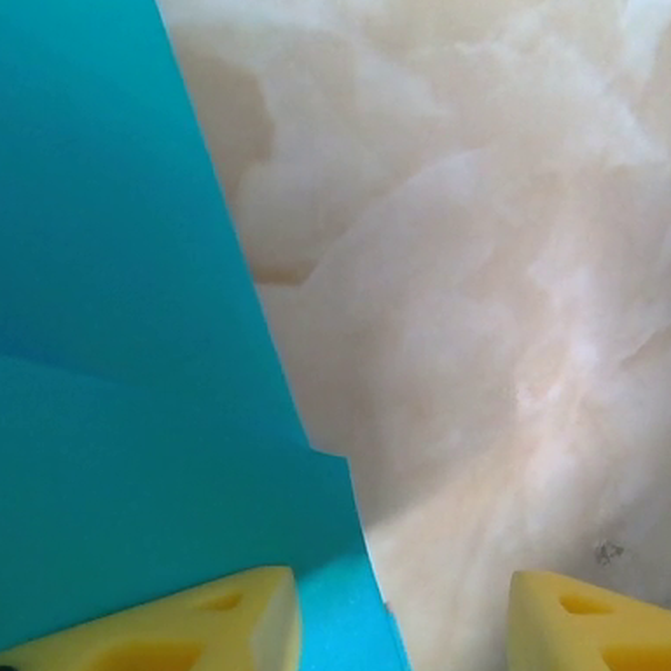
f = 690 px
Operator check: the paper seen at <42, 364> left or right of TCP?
left
